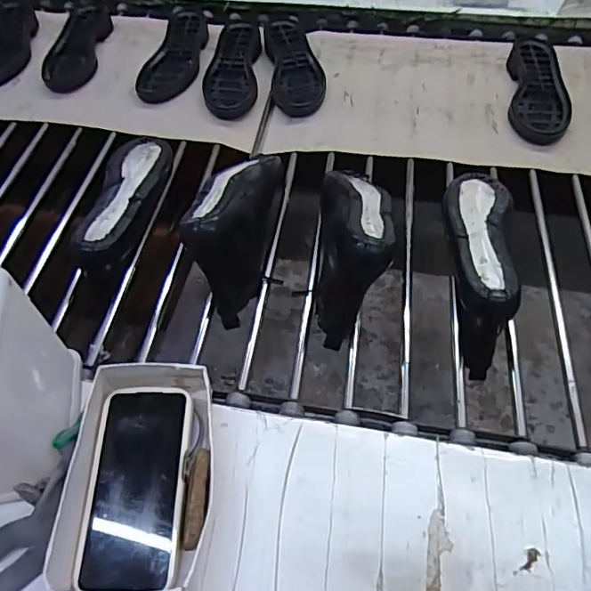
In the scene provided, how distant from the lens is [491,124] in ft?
2.726

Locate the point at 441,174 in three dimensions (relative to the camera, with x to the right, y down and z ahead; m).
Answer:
(0.215, -0.177, 0.771)

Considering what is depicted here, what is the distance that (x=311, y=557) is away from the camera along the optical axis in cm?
43.5

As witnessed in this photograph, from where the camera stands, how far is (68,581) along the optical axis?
40.9 centimetres

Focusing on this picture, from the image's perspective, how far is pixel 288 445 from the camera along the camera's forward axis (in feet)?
1.617

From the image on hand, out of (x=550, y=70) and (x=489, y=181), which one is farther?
(x=550, y=70)

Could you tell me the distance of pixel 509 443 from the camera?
1.729ft

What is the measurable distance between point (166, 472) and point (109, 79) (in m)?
0.762

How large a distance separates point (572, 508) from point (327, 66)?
2.606ft

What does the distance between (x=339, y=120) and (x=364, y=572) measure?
0.657 metres

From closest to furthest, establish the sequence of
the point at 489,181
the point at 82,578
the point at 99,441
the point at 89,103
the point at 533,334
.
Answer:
the point at 82,578 → the point at 99,441 → the point at 489,181 → the point at 533,334 → the point at 89,103

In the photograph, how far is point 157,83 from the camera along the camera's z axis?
915 millimetres

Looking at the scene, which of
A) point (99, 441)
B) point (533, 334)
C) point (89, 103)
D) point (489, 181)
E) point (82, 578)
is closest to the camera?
point (82, 578)

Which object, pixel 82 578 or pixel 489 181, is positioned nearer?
pixel 82 578

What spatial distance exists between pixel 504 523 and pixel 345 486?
136 mm

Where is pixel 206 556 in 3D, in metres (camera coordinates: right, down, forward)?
(-0.074, 0.217, 0.437)

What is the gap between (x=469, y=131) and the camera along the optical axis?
82.4 cm

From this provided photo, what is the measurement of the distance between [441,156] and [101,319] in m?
0.536

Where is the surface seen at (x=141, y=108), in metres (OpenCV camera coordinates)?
(-0.259, -0.317, 0.889)

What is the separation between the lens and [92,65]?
96.4 cm

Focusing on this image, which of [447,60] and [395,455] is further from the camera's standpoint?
[447,60]

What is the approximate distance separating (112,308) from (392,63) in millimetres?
659

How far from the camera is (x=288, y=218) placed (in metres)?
0.883
